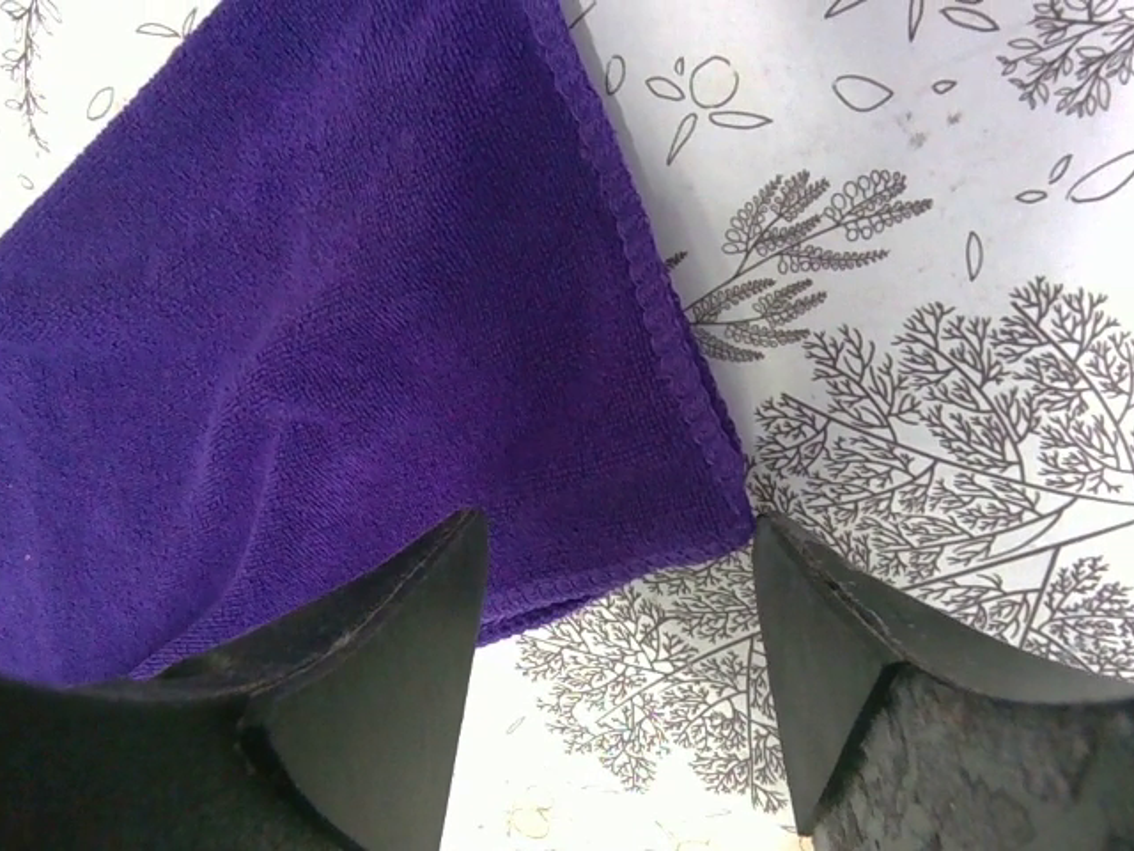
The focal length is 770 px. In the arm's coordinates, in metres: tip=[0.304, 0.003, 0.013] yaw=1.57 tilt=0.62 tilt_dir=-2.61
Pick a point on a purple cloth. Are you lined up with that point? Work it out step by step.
Purple cloth: pixel (314, 332)
Spot straight below the gripper: (633, 504)
Gap right in the picture ≈ -0.070 m
Gap up in the picture ≈ 0.032 m
Picture right, in the arm's axes = (cos(yaw), sin(yaw)) = (cos(1.57), sin(1.57)) = (0.001, 1.000)
Picture up, in the arm's axes = (-sin(yaw), cos(yaw)) = (-1.000, 0.001)
Move = gap right * picture right + gap up * picture up = -0.070 * (0.001, 1.000) + 0.032 * (-1.000, 0.001) = (-0.032, -0.070) m
Target = tip + move = (0.304, 0.003) + (-0.032, -0.070) = (0.272, -0.067) m
Length of the move = sqrt((-0.032)^2 + (-0.070)^2) = 0.077 m
Lined up (within 0.02 m)? 0.077 >= 0.02, so no
